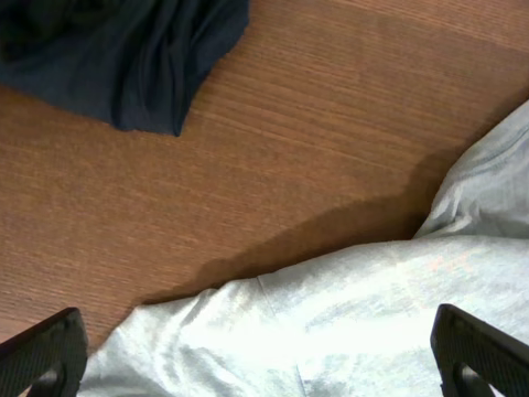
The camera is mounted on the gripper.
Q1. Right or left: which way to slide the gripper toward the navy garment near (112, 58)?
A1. left

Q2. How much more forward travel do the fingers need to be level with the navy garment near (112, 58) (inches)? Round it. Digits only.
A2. 5

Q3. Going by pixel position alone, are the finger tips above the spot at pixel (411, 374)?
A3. yes

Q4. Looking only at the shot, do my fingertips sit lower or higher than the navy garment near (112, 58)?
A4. lower

